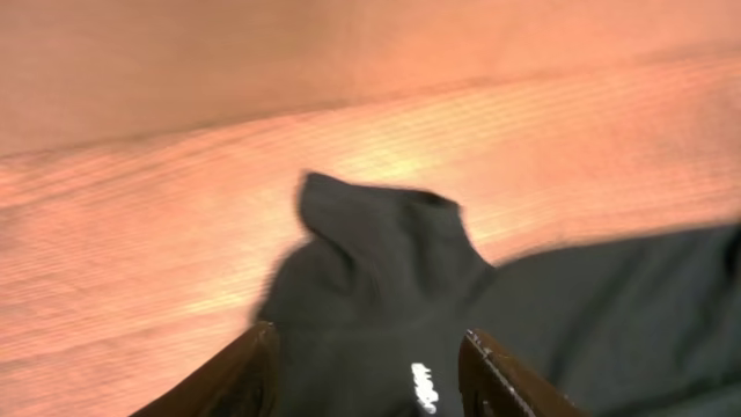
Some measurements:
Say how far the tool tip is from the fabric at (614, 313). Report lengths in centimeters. 31
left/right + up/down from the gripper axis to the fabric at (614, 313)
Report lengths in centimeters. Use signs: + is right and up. 21, -15
